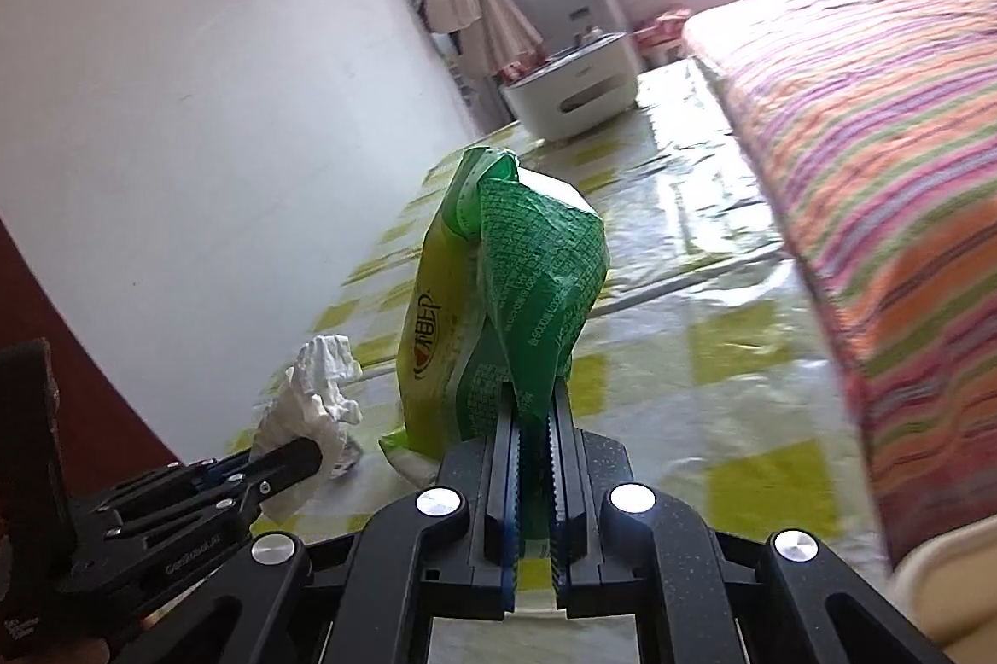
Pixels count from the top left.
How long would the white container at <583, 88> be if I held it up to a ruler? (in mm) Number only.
195

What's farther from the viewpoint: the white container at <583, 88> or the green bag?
white container

